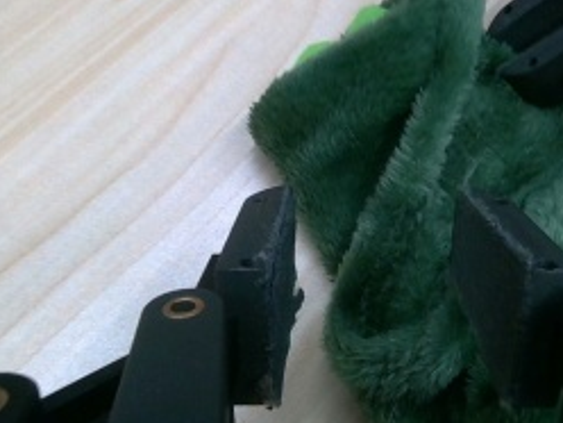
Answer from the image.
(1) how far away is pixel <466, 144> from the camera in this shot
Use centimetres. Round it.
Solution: About 15 centimetres
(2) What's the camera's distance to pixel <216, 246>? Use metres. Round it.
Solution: About 0.15 metres
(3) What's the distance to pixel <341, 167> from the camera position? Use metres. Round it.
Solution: About 0.14 metres
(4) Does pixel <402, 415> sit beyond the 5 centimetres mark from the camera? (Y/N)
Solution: Y
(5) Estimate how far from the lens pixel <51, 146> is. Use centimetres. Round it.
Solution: About 17 centimetres
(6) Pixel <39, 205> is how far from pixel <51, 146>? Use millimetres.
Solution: About 21 millimetres
